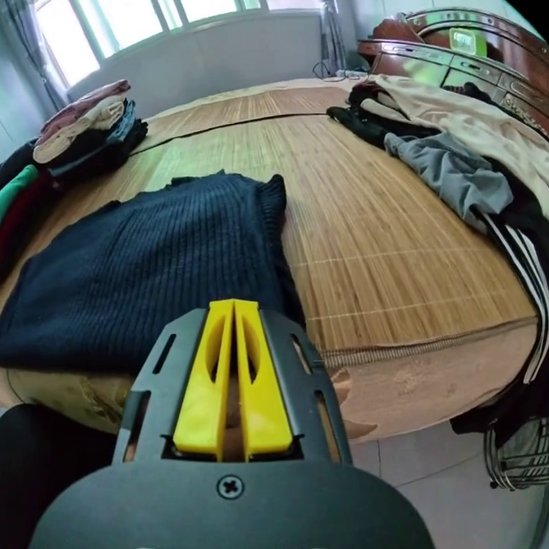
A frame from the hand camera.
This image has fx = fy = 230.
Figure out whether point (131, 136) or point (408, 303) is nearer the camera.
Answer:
Point (408, 303)
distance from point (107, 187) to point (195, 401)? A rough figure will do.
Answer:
About 63 centimeters
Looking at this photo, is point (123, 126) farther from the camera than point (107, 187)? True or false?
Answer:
True
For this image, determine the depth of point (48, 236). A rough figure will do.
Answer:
About 39 centimeters
